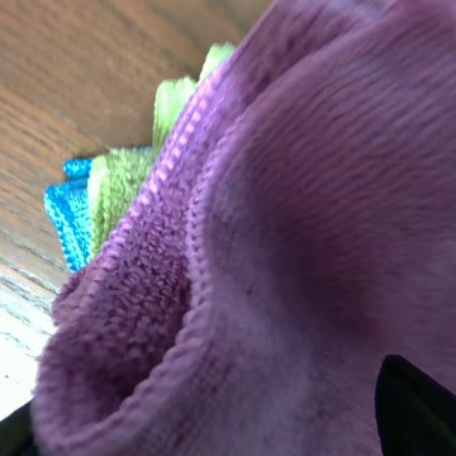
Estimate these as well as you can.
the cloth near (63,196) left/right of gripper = left
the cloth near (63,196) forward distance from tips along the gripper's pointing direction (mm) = 68
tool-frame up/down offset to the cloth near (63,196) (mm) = up by 17
